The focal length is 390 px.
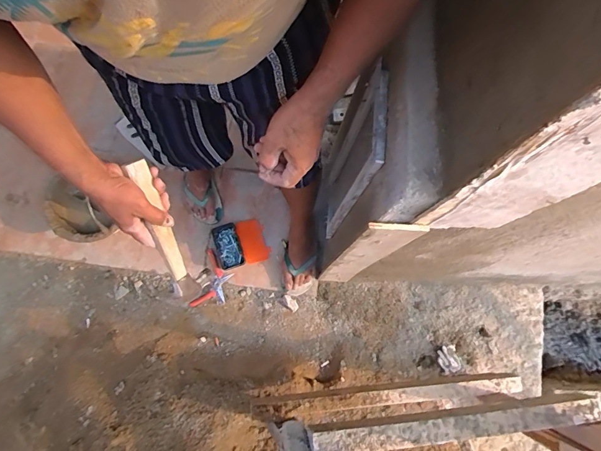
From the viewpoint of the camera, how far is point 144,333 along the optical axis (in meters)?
1.20

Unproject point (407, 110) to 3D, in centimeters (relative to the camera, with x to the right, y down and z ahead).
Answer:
(14.9, -16.1, 55.5)

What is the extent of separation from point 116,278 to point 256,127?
2.772 feet

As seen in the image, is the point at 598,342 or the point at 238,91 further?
the point at 598,342

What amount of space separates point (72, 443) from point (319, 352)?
0.73 metres

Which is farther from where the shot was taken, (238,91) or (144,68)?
(238,91)

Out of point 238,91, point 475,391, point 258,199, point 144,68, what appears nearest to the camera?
point 144,68

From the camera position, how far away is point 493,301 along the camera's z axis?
1.34 meters

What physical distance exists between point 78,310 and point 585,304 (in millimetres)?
2132

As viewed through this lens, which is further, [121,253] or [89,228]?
[121,253]

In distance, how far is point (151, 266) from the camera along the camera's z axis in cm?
125.4

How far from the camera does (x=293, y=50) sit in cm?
53.6

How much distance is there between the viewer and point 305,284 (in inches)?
48.85

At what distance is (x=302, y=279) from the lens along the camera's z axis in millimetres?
1228

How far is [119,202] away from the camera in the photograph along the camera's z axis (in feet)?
1.75

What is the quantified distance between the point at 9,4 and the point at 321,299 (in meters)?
1.15

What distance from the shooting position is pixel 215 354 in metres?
1.18

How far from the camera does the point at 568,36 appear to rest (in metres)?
0.33

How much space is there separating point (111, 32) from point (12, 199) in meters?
1.23

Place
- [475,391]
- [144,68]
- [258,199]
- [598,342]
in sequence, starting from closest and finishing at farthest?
[144,68] → [475,391] → [258,199] → [598,342]

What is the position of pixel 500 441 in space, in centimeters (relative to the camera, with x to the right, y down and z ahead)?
(66.5, 72.1, 134.0)

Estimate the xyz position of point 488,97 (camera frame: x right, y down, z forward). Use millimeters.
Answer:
(197, -135, 422)

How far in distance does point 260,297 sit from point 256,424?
0.37m
